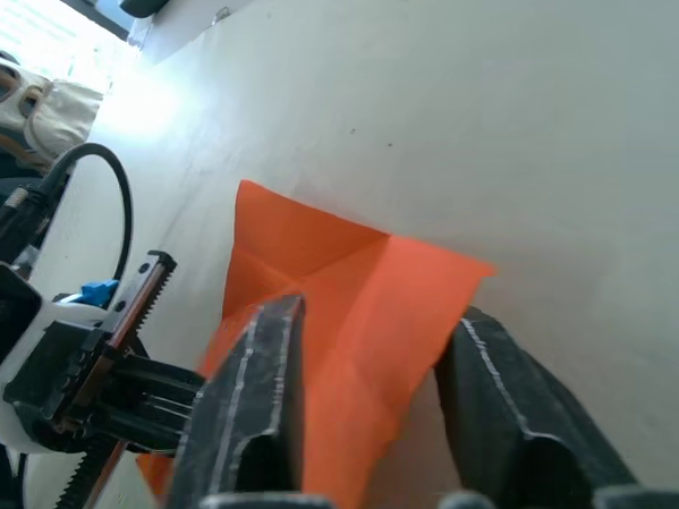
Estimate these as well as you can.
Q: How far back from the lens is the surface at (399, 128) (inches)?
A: I'd say 6.7 inches.
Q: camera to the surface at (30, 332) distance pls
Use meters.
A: Maybe 0.169 meters.
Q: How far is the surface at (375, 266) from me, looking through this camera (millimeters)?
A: Looks like 144 millimeters.
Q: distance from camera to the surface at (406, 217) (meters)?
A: 0.152 meters.
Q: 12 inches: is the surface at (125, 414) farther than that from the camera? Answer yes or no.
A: no
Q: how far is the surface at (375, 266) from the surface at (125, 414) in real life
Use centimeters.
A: approx 10.5 centimeters
